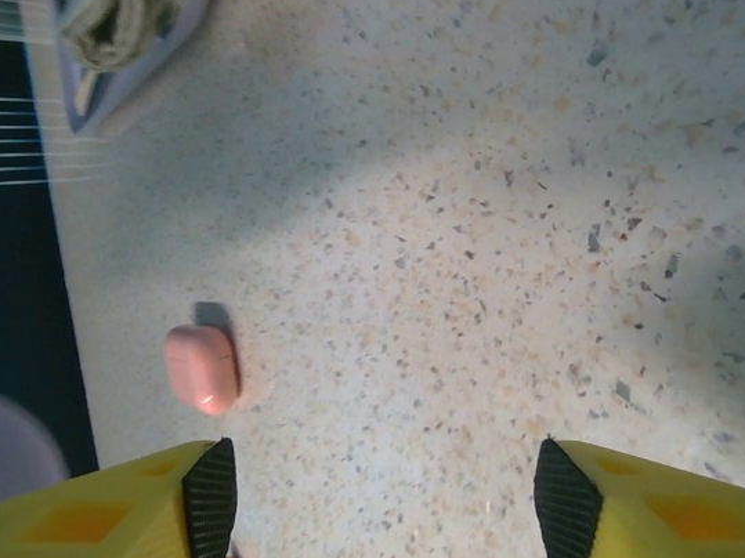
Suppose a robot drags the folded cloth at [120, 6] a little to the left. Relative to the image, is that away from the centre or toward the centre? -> away from the centre
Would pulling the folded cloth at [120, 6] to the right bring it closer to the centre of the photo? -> yes
